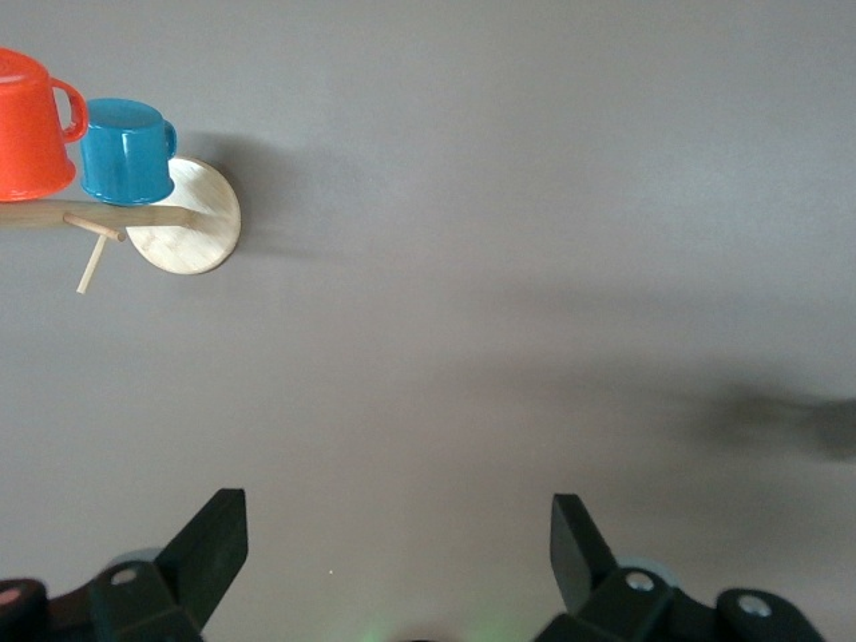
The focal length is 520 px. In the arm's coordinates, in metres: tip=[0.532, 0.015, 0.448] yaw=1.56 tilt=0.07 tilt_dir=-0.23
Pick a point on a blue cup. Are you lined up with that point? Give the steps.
Blue cup: pixel (129, 143)
Where the gripper would land: (429, 320)
Error right in the picture ≈ -0.244 m
Error up in the picture ≈ 0.177 m
Picture right, in the arm's axes = (cos(yaw), sin(yaw)) = (cos(1.56), sin(1.56)) = (0.011, 1.000)
Picture up, in the arm's axes = (-sin(yaw), cos(yaw)) = (-1.000, 0.011)
Move = error right * picture right + error up * picture up = -0.244 * (0.011, 1.000) + 0.177 * (-1.000, 0.011) = (-0.180, -0.242) m
Target = tip + move = (0.532, 0.015) + (-0.180, -0.242) = (0.352, -0.227) m
Length of the move = sqrt((-0.180)^2 + (-0.242)^2) = 0.302 m
Lined up (within 0.02 m)? 0.302 >= 0.02, so no
